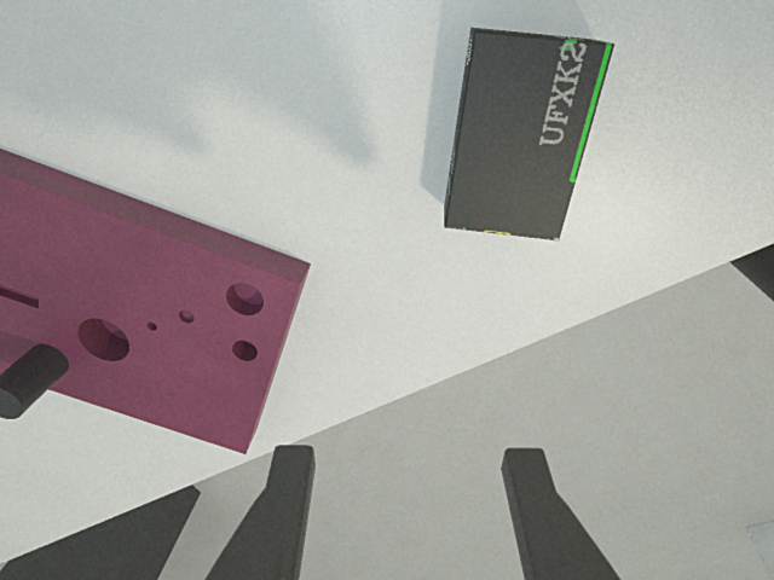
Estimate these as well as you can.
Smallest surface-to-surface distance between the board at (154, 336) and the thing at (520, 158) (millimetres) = 69
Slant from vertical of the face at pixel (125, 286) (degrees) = 90
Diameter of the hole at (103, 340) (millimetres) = 26
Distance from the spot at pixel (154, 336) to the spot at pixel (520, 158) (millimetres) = 188
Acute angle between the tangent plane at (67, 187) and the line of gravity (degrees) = 0
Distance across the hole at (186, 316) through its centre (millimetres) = 7
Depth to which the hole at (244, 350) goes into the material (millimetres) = 13
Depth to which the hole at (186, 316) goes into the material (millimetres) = 3
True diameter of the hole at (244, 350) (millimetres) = 13
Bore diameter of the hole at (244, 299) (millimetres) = 18
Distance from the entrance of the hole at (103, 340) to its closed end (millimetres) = 18
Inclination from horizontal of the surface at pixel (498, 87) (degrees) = 0
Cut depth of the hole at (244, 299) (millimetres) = 10
